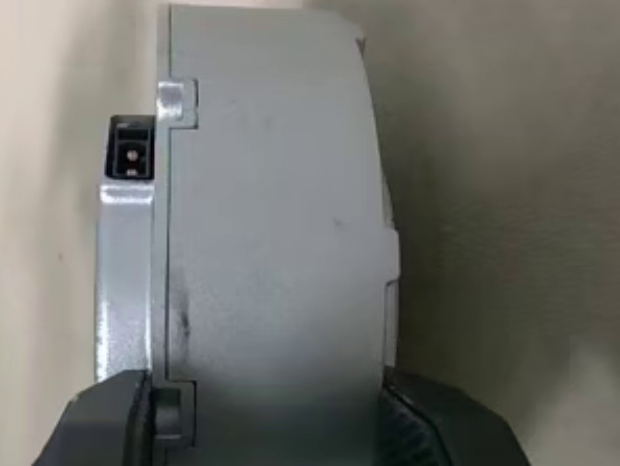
The surface at [525, 134] appears at a camera distance of 117 millimeters.
The surface at [272, 51] appears at a camera distance of 109 millimeters.
The surface at [297, 55] appears at a camera distance of 109 millimeters.
The surface at [49, 180] appears at a camera distance of 346 millimeters.
The surface at [362, 164] appears at a camera distance of 99 millimeters.
